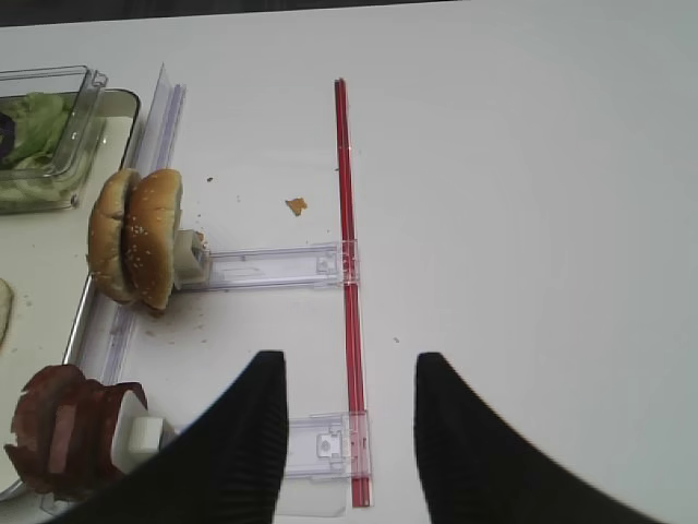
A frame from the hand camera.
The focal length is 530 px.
Measured in 3D, the distance from the spot at 233,201 to the patties @ 67,431 is 9 in.
The direct distance between the spot at 356,340 and the crumb @ 297,203 works out to 5 in.
The patties @ 67,431 has a depth from the camera of 11 in.
The estimated depth of the spot at 233,201 from the camera is 18 in.
Relative to the camera, the spot at 421,254 sits at a depth of 16 in.
The spot at 421,254 and the spot at 629,91 sit about 11 in from each other.
